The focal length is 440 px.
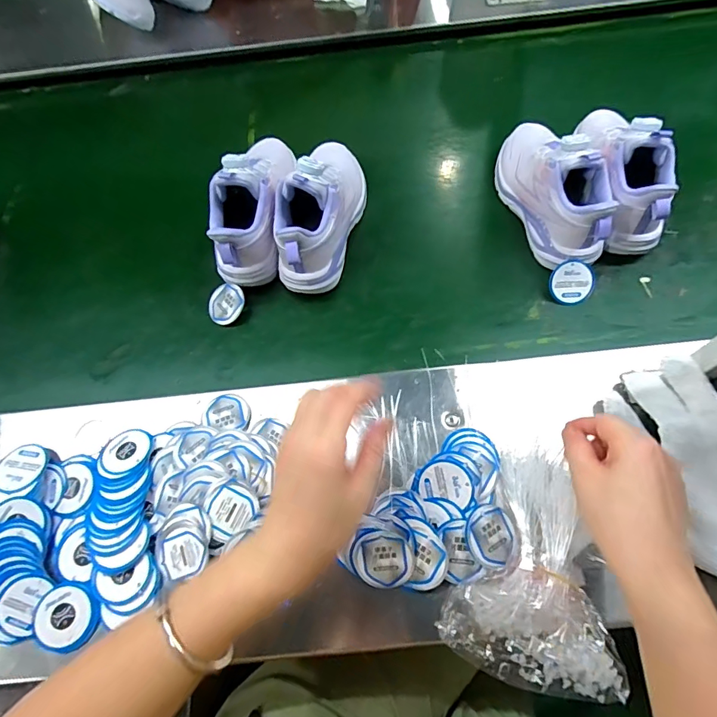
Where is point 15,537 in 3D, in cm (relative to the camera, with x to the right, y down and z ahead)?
(-29.7, 15.5, 38.5)

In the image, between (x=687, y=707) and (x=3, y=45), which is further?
(x=3, y=45)

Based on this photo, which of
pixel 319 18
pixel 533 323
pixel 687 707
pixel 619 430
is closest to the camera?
pixel 687 707

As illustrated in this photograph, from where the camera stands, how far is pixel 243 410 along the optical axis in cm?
44.4

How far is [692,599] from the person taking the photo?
24.8cm

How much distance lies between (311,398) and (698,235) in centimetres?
51.7

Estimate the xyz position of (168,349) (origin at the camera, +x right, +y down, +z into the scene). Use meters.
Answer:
(-0.221, -0.011, 0.516)

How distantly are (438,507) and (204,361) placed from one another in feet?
0.958

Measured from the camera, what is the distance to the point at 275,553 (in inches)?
10.69

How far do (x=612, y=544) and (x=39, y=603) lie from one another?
0.441m

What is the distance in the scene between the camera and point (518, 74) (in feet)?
2.115

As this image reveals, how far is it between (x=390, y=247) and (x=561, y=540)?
0.362 meters

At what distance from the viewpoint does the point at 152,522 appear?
39.8cm

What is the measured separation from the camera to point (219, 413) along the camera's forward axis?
0.443 meters

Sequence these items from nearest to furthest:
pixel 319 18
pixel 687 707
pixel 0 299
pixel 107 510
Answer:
pixel 687 707 → pixel 107 510 → pixel 0 299 → pixel 319 18

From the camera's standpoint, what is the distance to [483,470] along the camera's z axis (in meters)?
0.395

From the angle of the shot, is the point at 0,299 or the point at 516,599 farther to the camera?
the point at 0,299

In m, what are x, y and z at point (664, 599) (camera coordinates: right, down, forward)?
(0.173, 0.136, 0.251)

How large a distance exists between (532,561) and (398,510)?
11.3cm

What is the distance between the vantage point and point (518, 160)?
0.533 m

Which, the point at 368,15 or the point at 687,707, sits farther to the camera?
the point at 368,15

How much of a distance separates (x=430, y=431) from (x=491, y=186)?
34.3cm

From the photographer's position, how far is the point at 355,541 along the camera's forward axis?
14.66 inches
